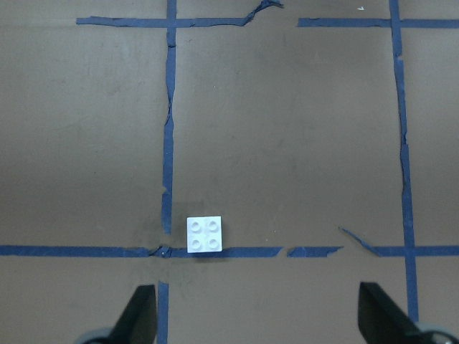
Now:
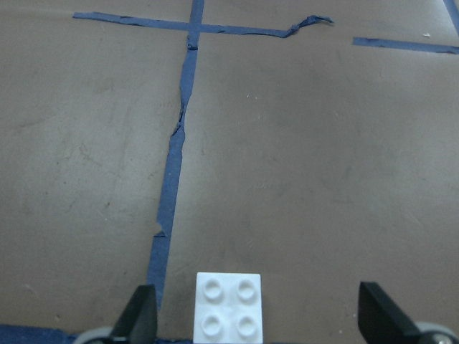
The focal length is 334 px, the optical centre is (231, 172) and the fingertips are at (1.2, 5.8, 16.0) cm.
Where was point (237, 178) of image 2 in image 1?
[209, 153]
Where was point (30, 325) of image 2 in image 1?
[105, 246]
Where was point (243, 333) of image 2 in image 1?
[211, 247]
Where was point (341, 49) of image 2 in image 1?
[288, 32]
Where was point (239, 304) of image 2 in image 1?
[209, 233]
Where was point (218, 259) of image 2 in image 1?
[200, 205]
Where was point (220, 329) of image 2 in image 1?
[200, 245]
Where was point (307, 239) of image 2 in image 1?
[251, 189]
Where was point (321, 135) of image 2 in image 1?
[266, 115]
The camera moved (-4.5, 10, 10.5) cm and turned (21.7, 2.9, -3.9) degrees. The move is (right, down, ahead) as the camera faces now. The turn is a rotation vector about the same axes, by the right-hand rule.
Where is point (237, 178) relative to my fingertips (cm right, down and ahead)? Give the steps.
Same point in image 1: (209, 153)
Lens distortion: small
Corrected for the turn = (209, 153) rotated by (-21.7, -2.9, 3.9) degrees = (187, 281)
Parallax in y = 281 - 178 = 103 px
Pixels from centre = 281 - 172 = 109 px
Depth = (focal length * move down - pixels from centre * move ahead) / parallax = (334 * 10 - 109 * 10.5) / 103 = (3340 - 1144.5) / 103 = 2195.5 / 103 = 21.3 cm
Right of the camera = (x - centre x) * depth / focal length = (237 - 231) * 21.3 / 334 = 0.4 cm
Down from the camera = (y - centre y) * depth / focal length = (178 - 172) * 21.3 / 334 = 0.4 cm
From the fingertips = (right, down, depth) - fingertips = (0.4, 0.4, 21.3) - (1.2, 5.8, 16.0) = (-0.8, -5.4, 5.3) cm
Between the fingers? no
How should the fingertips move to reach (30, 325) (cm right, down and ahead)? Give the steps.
Same point in image 1: (105, 246)
Lens distortion: small
Corrected for the turn = (105, 246) rotated by (-21.7, -2.9, 3.9) degrees = (50, 391)
Parallax in y = 391 - 325 = 66 px
Pixels from centre = 391 - 172 = 219 px
Depth = (focal length * move down - pixels from centre * move ahead) / parallax = (334 * 10 - 219 * 10.5) / 66 = (3340 - 2299.5) / 66 = 1040.5 / 66 = 15.8 cm
Right of the camera = (x - centre x) * depth / focal length = (30 - 231) * 15.8 / 334 = -9.5 cm
Down from the camera = (y - centre y) * depth / focal length = (325 - 172) * 15.8 / 334 = 7.2 cm
From the fingertips = (right, down, depth) - fingertips = (-9.5, 7.2, 15.8) - (1.2, 5.8, 16.0) = (-10.7, 1.4, -0.2) cm
Between the fingers? no
